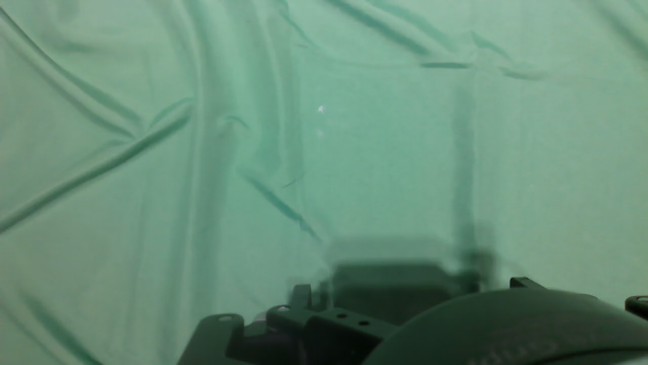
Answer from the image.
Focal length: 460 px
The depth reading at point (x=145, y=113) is 422 millimetres.
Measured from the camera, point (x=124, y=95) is 422 millimetres away.
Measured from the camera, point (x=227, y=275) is 424 millimetres away.
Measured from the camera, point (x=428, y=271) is 421 millimetres away.
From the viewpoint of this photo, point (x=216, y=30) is 421 millimetres away.
